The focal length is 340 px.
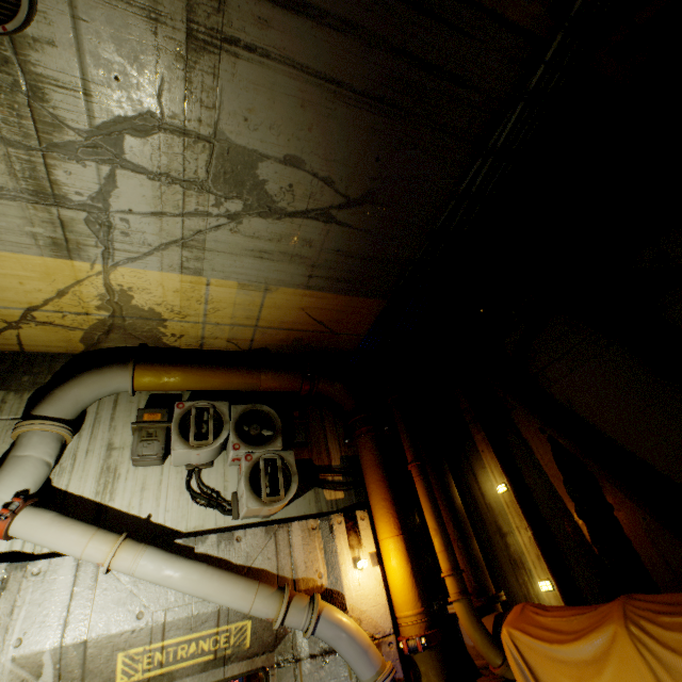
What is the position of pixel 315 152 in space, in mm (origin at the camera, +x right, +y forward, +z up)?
(-291, 3967, 2188)

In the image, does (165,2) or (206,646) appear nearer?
(165,2)

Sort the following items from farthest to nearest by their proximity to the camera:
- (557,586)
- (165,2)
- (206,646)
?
(557,586) > (206,646) > (165,2)

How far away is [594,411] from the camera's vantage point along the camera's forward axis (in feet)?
14.9

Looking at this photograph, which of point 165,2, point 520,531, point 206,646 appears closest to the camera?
point 165,2

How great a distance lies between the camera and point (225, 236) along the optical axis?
4.59 meters

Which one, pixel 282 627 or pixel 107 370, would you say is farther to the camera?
pixel 107 370

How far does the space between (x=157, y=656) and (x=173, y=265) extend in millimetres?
4849

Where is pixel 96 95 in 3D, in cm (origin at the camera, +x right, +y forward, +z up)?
(-227, 317, 228)

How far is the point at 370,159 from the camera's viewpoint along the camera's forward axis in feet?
13.6

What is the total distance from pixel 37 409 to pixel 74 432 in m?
0.52

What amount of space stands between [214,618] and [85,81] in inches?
235

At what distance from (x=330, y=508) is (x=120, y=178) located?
553cm

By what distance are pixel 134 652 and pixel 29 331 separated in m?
4.62

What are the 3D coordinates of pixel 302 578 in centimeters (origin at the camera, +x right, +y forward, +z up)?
(-54, 477, -331)

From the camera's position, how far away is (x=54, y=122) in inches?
128

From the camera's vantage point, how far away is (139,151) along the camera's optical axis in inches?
142

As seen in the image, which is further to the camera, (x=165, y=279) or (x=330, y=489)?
(x=330, y=489)

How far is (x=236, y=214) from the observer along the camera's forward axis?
4379mm

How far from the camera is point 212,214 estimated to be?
4.32 meters

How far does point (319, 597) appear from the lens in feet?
14.4

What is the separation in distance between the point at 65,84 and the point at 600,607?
7.05 m

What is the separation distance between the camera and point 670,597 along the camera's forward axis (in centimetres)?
294
